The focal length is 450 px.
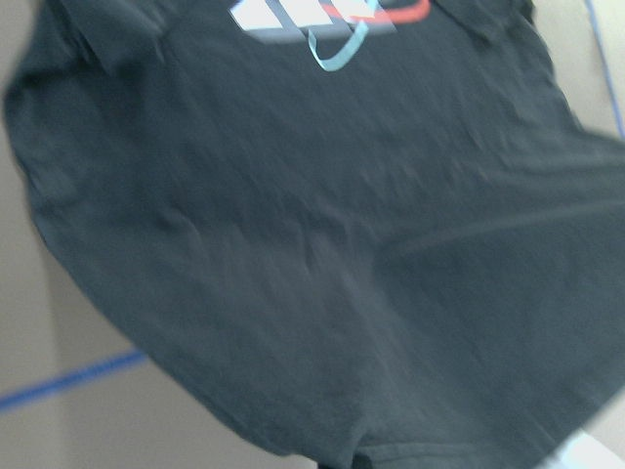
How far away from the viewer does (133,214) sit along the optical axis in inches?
13.12

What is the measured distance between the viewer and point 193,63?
1.197 ft

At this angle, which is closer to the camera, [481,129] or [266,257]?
[266,257]

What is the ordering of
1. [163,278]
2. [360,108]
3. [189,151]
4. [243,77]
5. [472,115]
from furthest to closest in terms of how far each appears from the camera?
[472,115] → [360,108] → [243,77] → [189,151] → [163,278]

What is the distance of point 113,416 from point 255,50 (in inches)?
12.30

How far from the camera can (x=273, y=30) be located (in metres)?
0.397

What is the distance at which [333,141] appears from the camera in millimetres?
408

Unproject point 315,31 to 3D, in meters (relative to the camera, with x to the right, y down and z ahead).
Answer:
(0.003, -0.187, 0.413)

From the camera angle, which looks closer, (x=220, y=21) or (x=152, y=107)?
(x=152, y=107)

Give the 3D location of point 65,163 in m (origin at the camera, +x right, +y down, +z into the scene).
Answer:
(-0.179, -0.053, 0.329)

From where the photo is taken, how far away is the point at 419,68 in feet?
1.517

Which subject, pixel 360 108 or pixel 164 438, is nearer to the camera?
pixel 164 438

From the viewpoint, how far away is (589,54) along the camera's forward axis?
602 mm

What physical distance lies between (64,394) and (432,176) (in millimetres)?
366

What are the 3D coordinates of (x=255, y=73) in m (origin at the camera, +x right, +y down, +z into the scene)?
(-0.048, -0.137, 0.382)

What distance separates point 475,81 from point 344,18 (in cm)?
16.6

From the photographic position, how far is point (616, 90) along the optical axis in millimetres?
604

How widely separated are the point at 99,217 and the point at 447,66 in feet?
1.224

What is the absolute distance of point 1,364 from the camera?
30.7 cm

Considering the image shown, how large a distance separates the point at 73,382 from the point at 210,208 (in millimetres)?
159

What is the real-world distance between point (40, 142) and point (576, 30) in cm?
63.8

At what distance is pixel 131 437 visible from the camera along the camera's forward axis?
0.339 metres

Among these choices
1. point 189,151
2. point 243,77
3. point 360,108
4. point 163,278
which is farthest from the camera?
point 360,108
